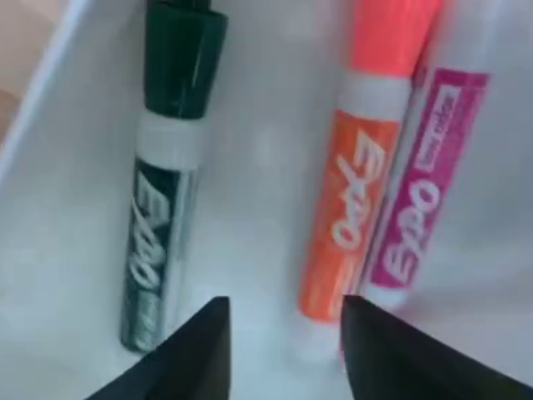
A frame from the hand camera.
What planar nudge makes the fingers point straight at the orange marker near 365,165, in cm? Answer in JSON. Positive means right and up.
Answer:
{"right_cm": 1.9, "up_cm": 3.3}
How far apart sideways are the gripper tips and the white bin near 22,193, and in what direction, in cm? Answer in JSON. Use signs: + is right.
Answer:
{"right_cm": -8.0}
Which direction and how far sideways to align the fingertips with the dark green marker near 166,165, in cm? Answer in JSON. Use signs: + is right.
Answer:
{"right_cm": -3.3}
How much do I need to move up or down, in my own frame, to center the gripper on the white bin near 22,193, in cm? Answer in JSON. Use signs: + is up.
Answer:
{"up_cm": 2.2}
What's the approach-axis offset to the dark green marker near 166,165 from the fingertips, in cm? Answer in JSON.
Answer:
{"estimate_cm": 2.2}
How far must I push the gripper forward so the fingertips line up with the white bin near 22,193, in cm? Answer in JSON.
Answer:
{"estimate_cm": 3.5}
